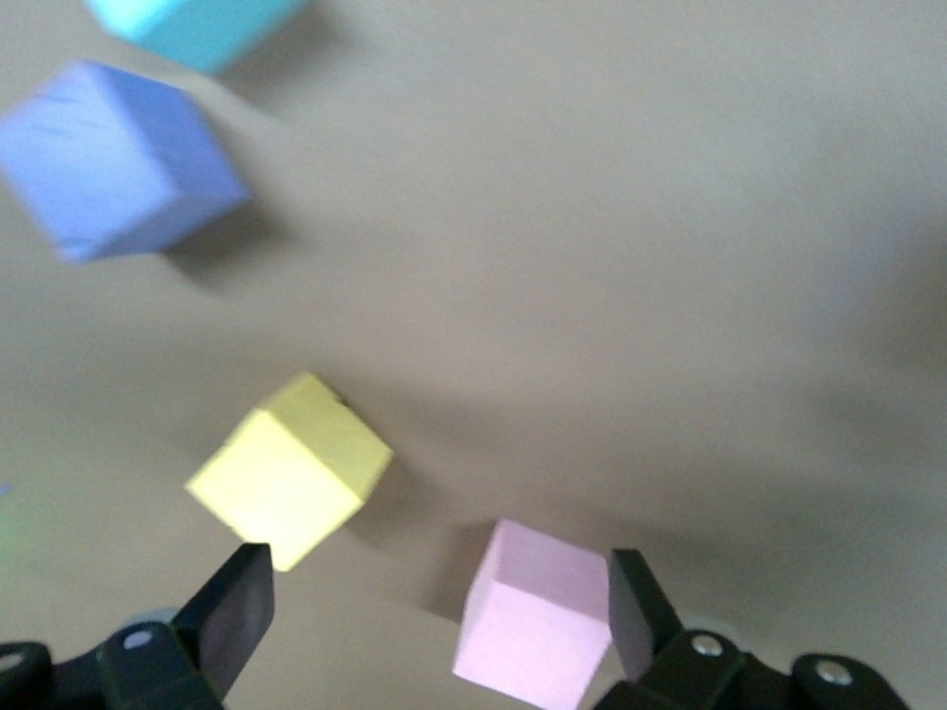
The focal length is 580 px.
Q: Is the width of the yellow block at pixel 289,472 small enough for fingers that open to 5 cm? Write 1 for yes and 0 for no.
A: 0
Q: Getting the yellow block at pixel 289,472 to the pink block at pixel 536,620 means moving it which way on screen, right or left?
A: right
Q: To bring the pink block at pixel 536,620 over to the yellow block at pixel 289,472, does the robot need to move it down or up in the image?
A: up
